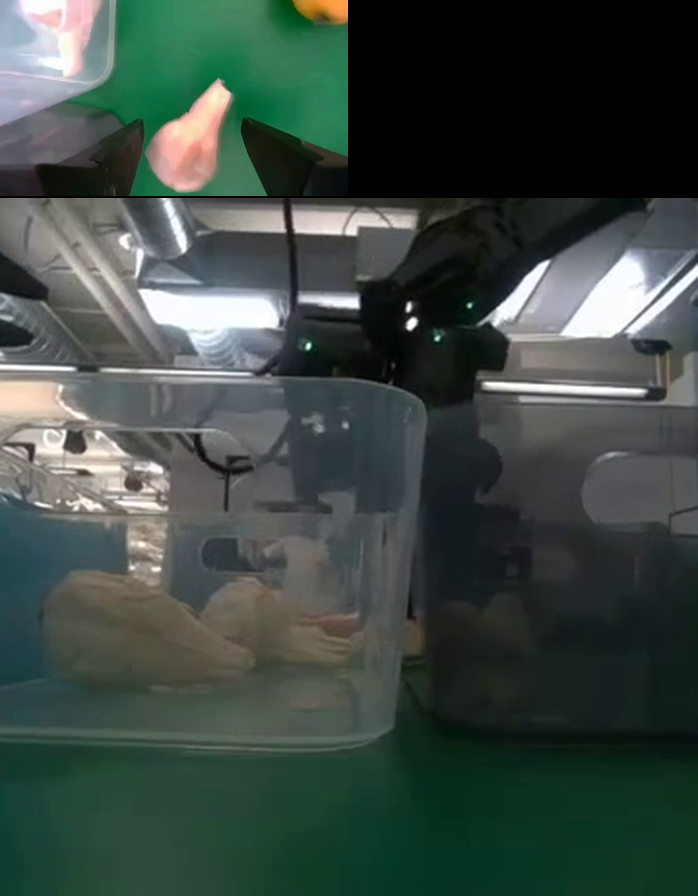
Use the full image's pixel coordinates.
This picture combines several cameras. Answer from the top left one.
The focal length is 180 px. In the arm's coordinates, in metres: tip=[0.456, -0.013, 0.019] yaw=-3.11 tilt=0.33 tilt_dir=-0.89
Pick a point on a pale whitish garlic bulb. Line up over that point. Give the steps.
Pale whitish garlic bulb: at (188, 141)
Going straight down, the gripper lands at: (190, 128)
Error right in the picture ~ 0.000 m
Error up in the picture ~ -0.004 m
Picture right, in the arm's axes = (cos(yaw), sin(yaw)) = (cos(-3.11), sin(-3.11)) = (-1.000, -0.032)
Picture up, in the arm's axes = (-sin(yaw), cos(yaw)) = (0.032, -1.000)
Move = error right * picture right + error up * picture up = 0.000 * (-1.000, -0.032) + (-0.004) * (0.032, -1.000) = (0.000, 0.004) m
New position = tip + move = (0.456, -0.013) + (0.000, 0.004) = (0.456, -0.009) m
Distance to move = sqrt(0.000**2 + 0.004**2) = 0.004 m
Lined up before moving (within 0.02 m)? 0.004 < 0.02, so yes
